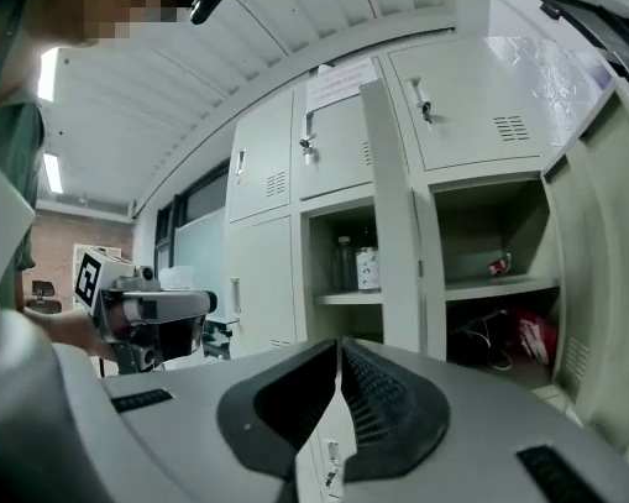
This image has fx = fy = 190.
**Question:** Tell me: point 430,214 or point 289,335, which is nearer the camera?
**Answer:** Point 430,214, by the look of it.

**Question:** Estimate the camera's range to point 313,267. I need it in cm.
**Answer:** Somewhere near 46.4 centimetres.

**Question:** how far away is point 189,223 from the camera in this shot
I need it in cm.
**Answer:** It's roughly 238.3 centimetres from the lens.

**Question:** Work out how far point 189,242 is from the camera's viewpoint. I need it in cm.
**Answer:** It's roughly 232.2 centimetres from the lens.

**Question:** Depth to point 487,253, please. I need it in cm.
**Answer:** 49.1 centimetres or so.

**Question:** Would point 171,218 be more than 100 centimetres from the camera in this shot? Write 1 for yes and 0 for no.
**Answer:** 1

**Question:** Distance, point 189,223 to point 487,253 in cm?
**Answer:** About 303.1 centimetres apart.

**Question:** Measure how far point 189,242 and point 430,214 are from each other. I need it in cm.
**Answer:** Around 277.1 centimetres.

